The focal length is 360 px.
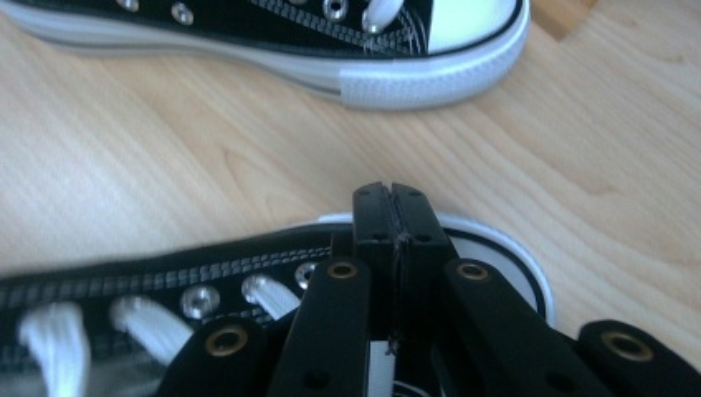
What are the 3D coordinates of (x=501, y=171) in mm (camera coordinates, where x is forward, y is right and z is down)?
(184, 78, -14)

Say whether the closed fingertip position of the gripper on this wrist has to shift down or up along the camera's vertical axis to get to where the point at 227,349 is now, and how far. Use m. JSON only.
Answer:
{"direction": "down", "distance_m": 0.017}

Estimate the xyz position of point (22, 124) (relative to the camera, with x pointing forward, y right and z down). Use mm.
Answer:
(170, -156, -35)

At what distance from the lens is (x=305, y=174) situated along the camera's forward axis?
0.17 meters

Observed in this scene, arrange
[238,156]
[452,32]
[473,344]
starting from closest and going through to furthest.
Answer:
[473,344] → [452,32] → [238,156]

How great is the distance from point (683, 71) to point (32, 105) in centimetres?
35.1

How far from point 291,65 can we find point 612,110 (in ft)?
0.58

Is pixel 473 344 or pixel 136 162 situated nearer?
pixel 473 344

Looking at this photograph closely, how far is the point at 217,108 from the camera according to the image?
18.0 centimetres

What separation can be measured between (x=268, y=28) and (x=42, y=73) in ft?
0.41

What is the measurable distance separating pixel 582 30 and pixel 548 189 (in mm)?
104

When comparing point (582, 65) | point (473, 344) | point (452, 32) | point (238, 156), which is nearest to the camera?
point (473, 344)

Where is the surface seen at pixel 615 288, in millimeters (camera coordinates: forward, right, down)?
(174, 130, 44)

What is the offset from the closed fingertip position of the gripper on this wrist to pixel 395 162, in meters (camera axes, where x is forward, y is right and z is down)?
(0.068, 0.014, -0.024)

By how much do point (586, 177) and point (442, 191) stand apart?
0.08 metres

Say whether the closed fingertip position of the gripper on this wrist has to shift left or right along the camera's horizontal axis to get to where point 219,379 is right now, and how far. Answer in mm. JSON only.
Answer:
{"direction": "left", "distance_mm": 27}

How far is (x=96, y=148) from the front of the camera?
0.557 feet

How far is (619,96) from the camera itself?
20.1cm

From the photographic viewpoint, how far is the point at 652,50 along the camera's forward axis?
210 millimetres

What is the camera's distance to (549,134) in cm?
19.1

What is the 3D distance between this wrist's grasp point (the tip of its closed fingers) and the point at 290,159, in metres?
0.08

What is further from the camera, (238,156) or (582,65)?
(582,65)

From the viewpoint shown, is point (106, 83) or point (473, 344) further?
point (106, 83)

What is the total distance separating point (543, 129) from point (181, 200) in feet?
0.62

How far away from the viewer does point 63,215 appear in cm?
16.1

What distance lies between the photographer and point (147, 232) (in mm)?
162

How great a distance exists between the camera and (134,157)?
0.558ft
